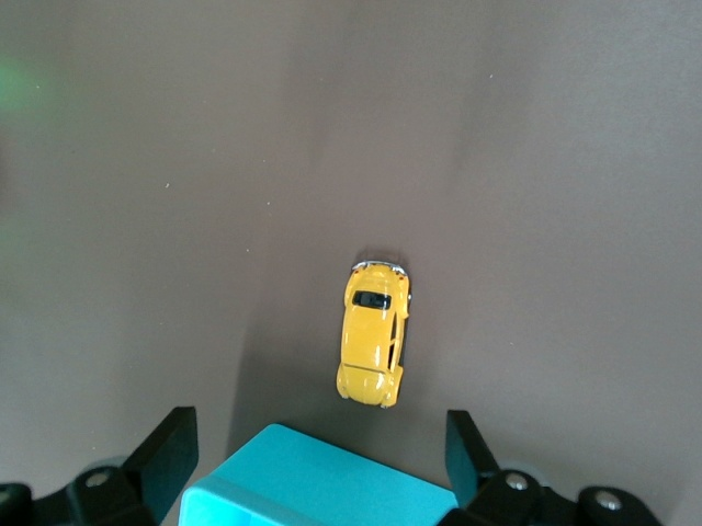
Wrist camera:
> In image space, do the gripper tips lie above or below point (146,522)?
Above.
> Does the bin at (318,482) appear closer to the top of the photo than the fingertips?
No.
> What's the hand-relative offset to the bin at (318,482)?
Left 0.5 in, down 4.2 in, forward 4.7 in.
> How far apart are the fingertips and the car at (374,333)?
About 5.0 in.
